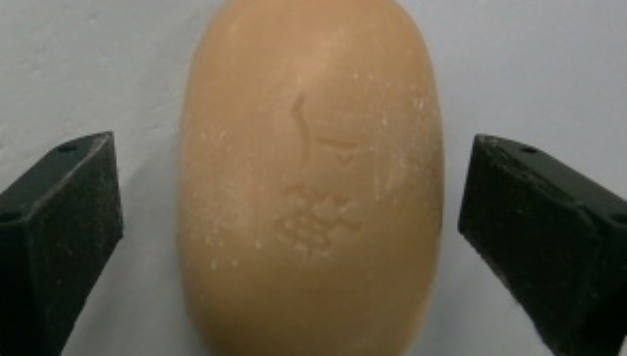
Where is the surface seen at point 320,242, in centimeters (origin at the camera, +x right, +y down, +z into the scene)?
(0.1, 1.3, 9.4)

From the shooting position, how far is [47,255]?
0.069m

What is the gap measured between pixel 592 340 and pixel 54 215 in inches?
3.52

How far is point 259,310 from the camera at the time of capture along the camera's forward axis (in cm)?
9.4

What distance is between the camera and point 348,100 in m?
0.096

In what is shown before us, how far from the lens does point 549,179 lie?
8.6cm

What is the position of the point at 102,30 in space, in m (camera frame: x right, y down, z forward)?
(-0.054, -0.038, 0.113)

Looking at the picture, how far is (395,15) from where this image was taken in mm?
104

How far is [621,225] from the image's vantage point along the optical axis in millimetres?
73

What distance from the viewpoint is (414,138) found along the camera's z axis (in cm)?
10.0

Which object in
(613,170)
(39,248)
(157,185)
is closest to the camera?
(39,248)

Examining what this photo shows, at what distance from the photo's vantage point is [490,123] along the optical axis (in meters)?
0.129

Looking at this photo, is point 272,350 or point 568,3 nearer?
point 272,350

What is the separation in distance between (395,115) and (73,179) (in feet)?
0.210

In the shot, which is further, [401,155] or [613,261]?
[401,155]

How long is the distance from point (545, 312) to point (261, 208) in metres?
0.054

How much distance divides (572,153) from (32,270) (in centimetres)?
13.2
